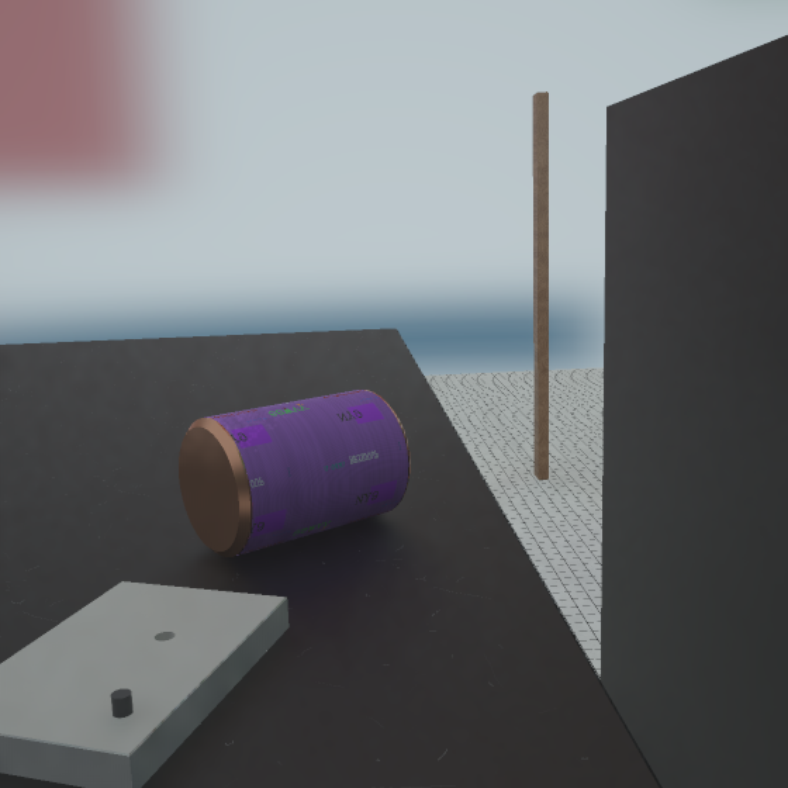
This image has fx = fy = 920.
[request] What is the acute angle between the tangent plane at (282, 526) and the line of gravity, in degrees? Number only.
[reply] 31
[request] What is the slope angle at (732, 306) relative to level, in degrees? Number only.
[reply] 90
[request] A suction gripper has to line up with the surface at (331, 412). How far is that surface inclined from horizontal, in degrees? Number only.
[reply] 28
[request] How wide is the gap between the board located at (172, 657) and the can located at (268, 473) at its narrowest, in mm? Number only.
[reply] 53
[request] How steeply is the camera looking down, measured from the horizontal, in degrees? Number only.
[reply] 11
